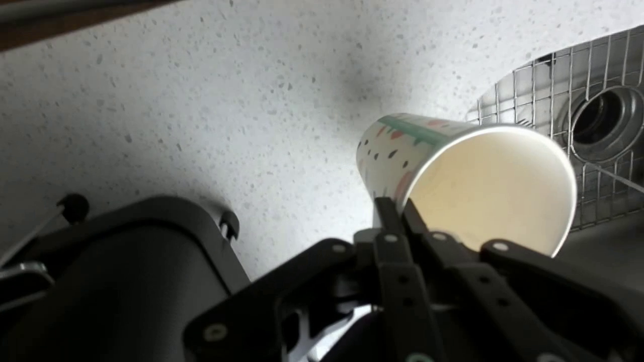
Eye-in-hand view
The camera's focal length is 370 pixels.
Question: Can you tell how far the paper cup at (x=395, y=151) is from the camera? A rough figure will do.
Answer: 18 cm

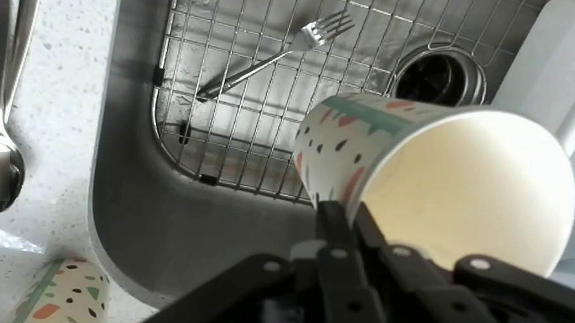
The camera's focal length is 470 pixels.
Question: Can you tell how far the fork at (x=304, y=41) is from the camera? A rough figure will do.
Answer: 53 cm

